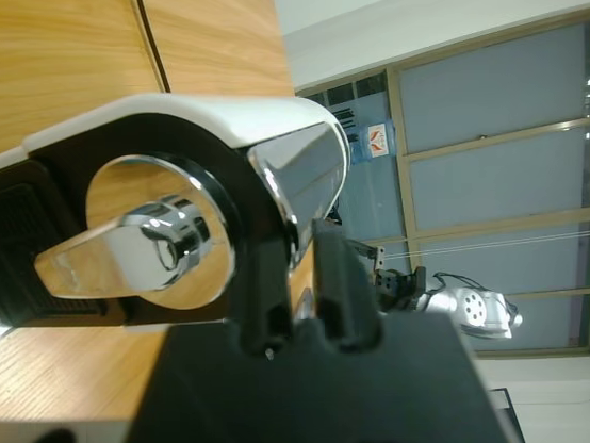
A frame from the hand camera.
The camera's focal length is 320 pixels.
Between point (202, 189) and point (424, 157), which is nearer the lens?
That's point (202, 189).

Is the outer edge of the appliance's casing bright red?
No, it is white.

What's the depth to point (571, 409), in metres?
About 1.99 m from the camera.

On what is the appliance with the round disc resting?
On a wooden table

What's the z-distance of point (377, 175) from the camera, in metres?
Roughly 2.36 m.

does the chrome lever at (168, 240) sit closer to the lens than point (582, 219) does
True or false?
true

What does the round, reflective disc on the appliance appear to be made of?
Polished metal

